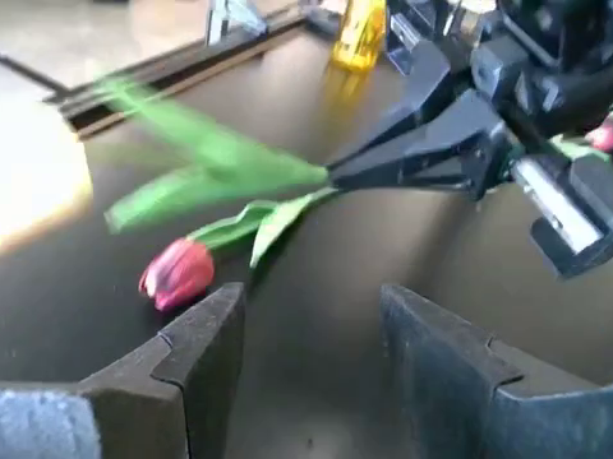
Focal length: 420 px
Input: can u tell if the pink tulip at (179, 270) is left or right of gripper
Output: left
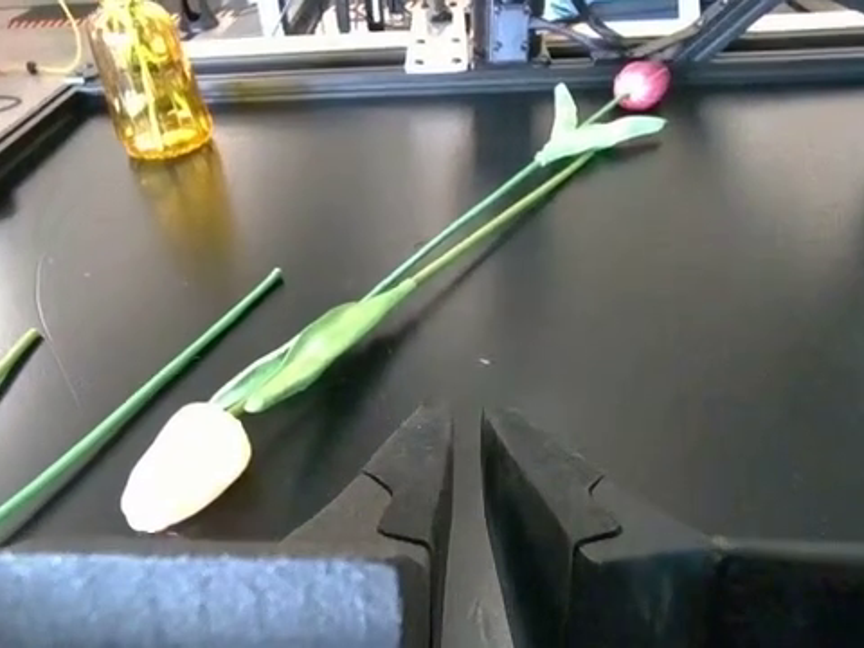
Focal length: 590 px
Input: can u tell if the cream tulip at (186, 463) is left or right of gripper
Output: left
